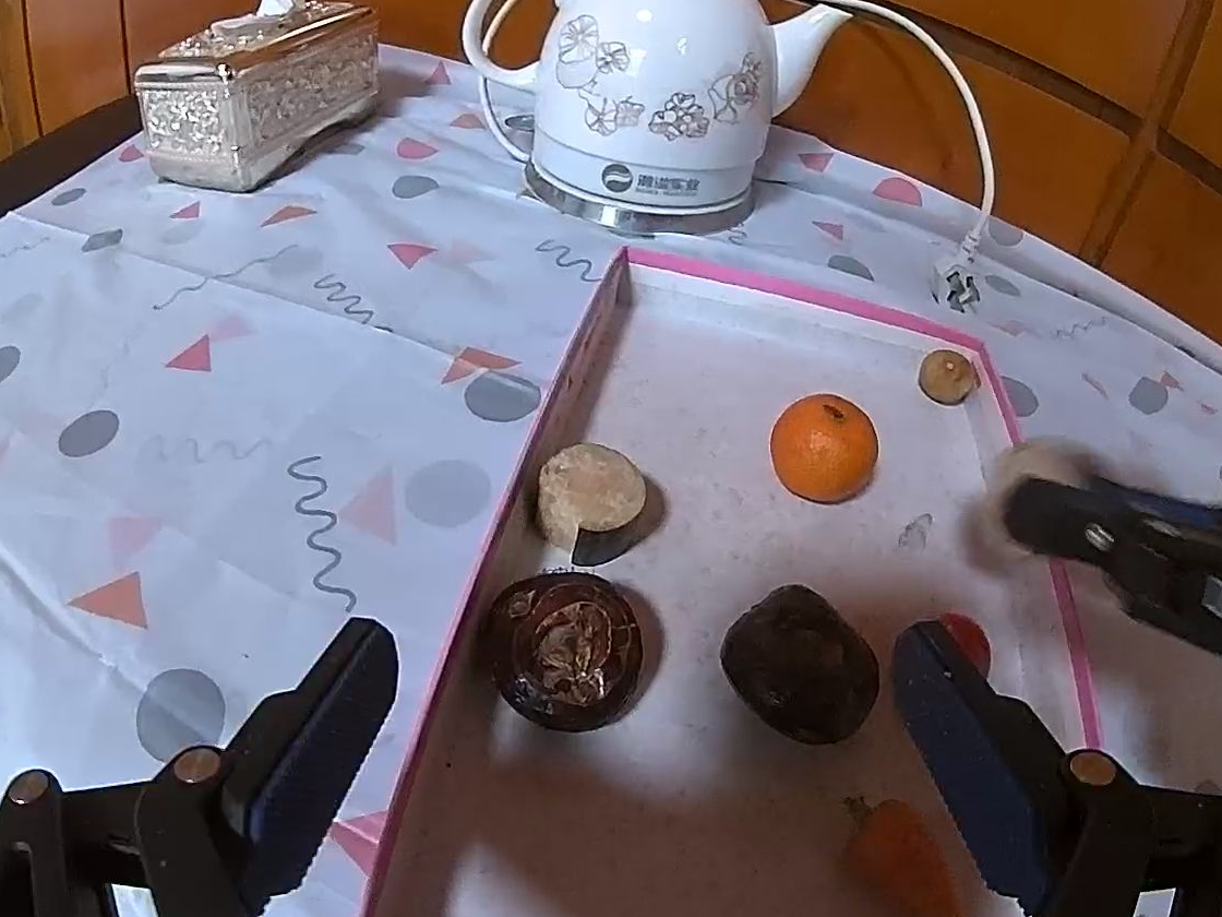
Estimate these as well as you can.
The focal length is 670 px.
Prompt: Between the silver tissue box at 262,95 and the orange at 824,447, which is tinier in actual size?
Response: the orange

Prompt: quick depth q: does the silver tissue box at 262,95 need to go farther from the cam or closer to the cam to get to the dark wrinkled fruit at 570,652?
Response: closer

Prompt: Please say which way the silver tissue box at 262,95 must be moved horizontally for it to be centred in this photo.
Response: right

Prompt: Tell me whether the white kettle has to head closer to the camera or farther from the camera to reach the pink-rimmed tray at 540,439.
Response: closer

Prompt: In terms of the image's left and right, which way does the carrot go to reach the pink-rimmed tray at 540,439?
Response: left

